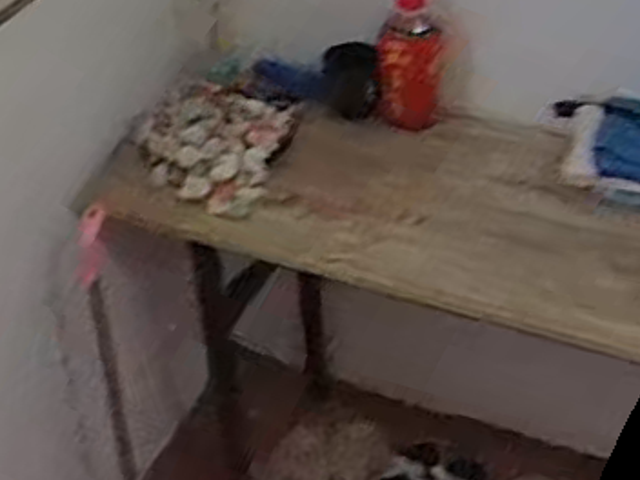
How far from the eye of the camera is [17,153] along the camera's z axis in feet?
4.89

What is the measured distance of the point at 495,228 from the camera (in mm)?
1313

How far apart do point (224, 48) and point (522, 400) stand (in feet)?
2.56

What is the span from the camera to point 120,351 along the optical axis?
1.66m

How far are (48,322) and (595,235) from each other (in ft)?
2.75

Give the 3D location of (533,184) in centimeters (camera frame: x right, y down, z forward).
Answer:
(27.4, -7.2, 135.0)

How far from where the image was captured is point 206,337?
1.70m

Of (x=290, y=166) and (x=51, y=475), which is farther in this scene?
(x=51, y=475)

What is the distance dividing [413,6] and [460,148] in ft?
0.66

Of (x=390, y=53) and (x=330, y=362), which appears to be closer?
(x=390, y=53)

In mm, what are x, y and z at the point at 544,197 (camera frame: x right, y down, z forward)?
(284, -54, 1333)

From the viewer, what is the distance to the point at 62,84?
1.44 m

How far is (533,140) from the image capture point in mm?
1402

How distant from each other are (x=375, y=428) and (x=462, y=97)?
615 mm

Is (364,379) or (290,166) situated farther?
(364,379)

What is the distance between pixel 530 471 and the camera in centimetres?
176.1

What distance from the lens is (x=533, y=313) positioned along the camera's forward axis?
1.24 m

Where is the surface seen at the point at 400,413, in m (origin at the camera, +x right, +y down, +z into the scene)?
(0.138, 0.298, 1.796)

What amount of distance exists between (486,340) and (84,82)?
0.77 metres

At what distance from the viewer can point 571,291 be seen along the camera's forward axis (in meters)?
1.25

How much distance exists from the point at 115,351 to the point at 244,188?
0.43 meters
